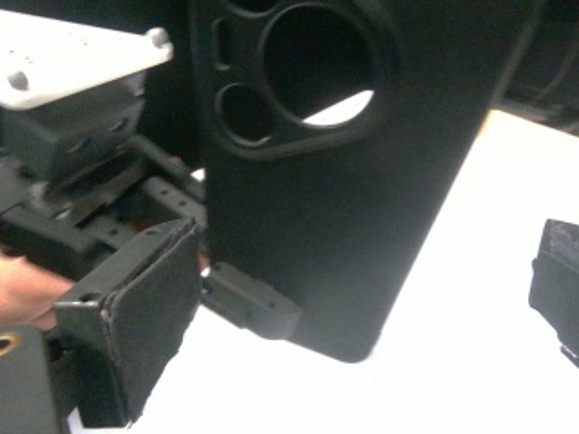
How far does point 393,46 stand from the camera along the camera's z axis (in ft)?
0.320

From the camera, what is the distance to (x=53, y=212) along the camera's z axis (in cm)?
15.9

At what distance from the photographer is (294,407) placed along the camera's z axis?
0.274 metres

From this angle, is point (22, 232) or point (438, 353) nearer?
point (22, 232)

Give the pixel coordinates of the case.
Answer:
(332,208)

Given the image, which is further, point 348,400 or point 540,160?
point 540,160

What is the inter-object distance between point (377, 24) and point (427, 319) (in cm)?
25.4

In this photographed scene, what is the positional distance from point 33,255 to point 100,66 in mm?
79

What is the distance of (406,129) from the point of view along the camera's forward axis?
0.107 meters

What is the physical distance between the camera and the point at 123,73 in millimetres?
170

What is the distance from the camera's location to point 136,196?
0.198 m

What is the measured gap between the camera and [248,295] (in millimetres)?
160

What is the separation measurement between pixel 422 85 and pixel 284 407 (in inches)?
9.66

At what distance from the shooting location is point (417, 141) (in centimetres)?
10.8

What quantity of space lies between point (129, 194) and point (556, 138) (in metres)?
0.493

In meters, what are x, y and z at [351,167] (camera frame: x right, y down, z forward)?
(0.019, -0.015, 0.118)

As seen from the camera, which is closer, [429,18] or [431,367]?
[429,18]

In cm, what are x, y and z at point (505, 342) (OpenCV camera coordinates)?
(15.6, 9.1, 27.0)
